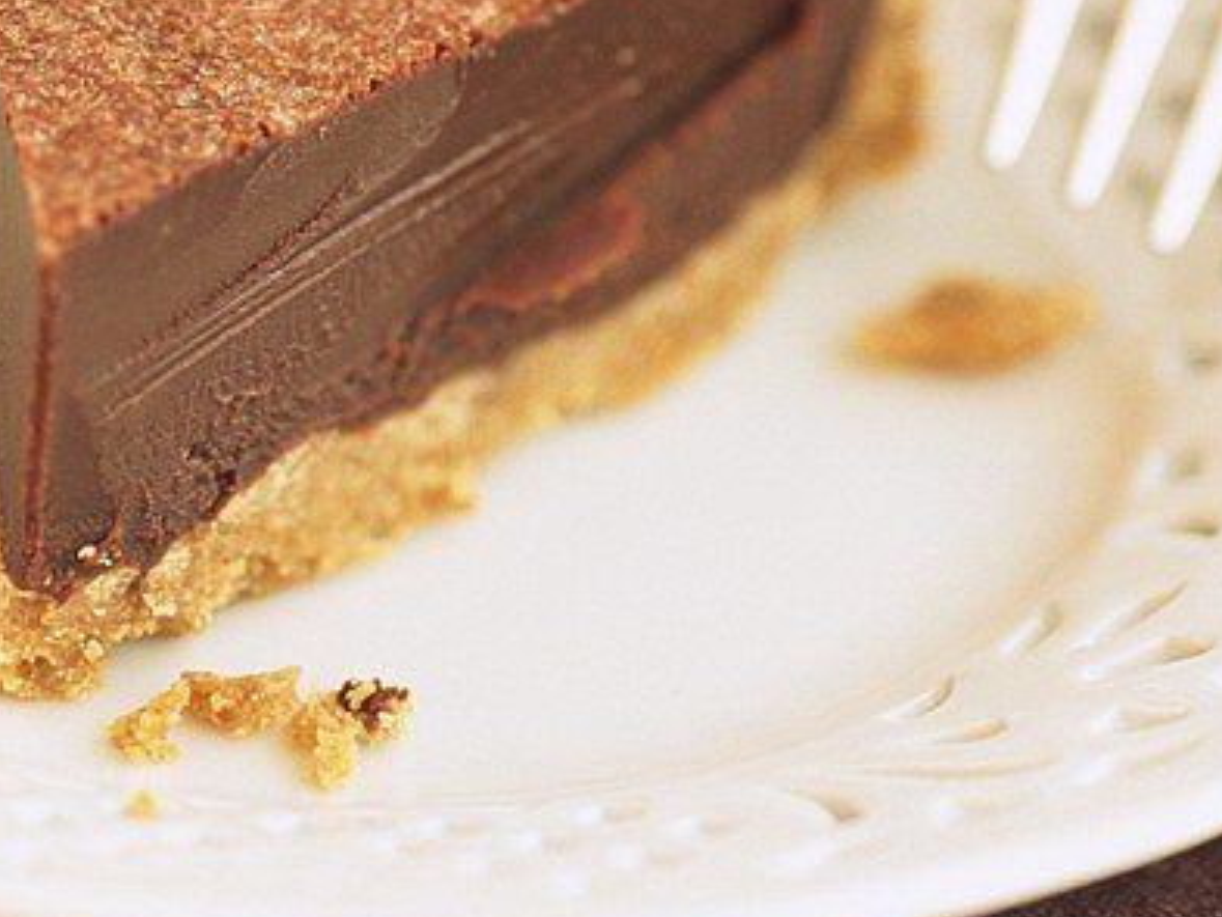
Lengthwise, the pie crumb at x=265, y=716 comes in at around 2 cm.
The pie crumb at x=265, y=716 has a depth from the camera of 44 cm.
